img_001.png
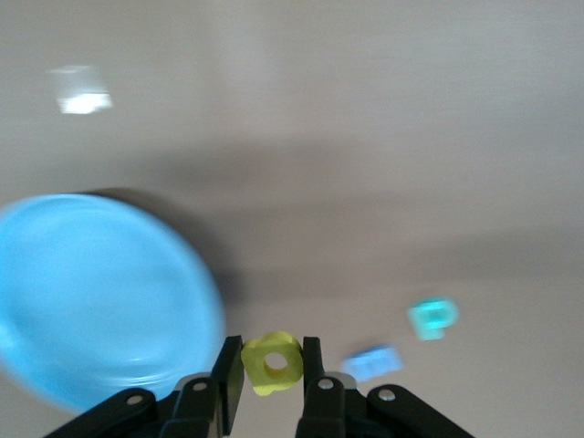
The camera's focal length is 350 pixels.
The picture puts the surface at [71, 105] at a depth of 24.9 centimetres.
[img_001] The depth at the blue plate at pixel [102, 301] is 29.0 centimetres.
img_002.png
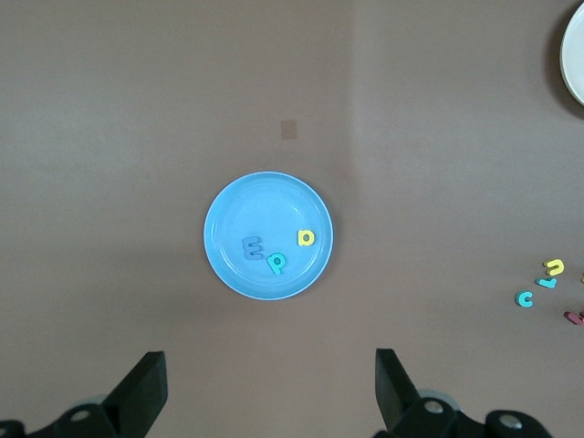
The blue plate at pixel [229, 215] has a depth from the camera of 55.2 centimetres.
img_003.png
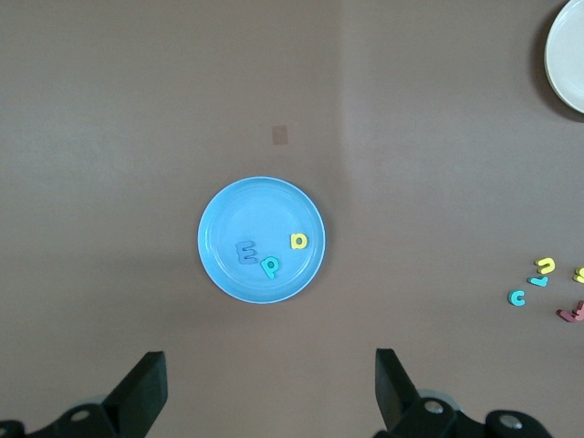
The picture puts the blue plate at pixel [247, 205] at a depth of 55.8 centimetres.
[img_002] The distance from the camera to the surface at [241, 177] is 52.9 centimetres.
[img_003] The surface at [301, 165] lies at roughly 55.9 centimetres from the camera.
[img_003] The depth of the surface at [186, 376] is 58.9 centimetres.
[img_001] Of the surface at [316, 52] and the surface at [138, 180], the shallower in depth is the surface at [316, 52].
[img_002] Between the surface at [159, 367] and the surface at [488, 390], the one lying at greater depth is the surface at [488, 390].
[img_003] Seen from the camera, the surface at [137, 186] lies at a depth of 56.6 centimetres.
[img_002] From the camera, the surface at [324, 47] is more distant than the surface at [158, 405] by 39.6 centimetres.
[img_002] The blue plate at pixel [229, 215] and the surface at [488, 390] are 51.1 centimetres apart.
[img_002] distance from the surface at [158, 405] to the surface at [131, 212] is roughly 48.0 centimetres
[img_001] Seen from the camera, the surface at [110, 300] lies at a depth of 28.9 centimetres.
